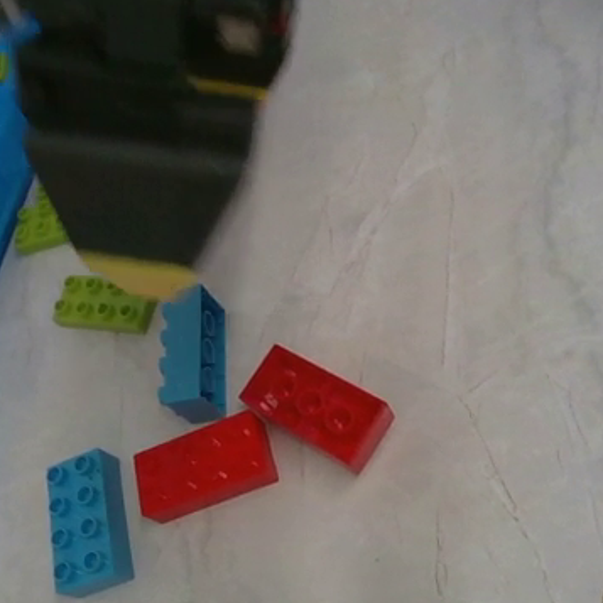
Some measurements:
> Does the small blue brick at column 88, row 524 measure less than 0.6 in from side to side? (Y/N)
N
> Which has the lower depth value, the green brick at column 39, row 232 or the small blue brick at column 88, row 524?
small blue brick
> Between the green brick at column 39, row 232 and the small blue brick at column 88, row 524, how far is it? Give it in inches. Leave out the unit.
8
